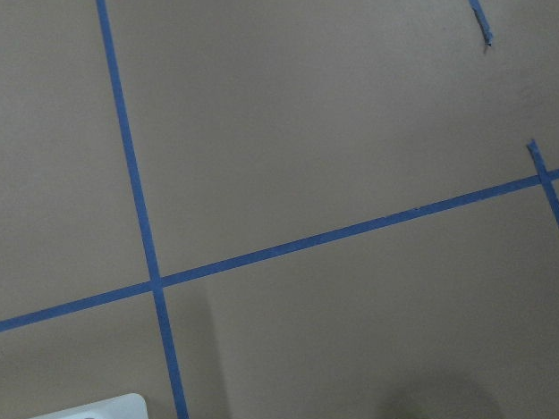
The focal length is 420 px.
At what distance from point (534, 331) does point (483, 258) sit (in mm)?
81

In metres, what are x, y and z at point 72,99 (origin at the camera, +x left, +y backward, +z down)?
(0.220, -0.443, -0.117)

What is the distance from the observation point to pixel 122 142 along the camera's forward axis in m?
0.433

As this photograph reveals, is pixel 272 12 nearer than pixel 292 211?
No

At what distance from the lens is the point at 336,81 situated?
0.442 metres

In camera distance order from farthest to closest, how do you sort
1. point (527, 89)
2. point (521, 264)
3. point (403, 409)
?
point (527, 89) > point (521, 264) > point (403, 409)

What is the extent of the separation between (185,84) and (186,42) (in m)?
0.050

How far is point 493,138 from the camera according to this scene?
428 millimetres

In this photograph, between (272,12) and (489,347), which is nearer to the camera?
(489,347)

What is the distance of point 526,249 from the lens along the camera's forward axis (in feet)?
1.329

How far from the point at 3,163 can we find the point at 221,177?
0.749ft

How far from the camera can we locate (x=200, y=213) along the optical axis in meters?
0.417

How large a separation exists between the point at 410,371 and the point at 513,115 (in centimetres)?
28.0

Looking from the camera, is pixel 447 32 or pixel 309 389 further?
pixel 447 32

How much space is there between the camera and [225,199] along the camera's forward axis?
0.419 meters

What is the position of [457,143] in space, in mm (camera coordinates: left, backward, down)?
(-182, -428, -68)

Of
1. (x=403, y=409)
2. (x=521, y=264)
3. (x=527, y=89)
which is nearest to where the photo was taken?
(x=403, y=409)

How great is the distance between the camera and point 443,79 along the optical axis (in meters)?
0.442

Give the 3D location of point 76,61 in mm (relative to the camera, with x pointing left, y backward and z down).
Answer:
(220, -451, -161)

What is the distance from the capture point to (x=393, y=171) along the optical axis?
1.387 ft

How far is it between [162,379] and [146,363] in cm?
2.1

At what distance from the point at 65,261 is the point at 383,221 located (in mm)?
316

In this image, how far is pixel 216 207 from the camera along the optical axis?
1.371 ft
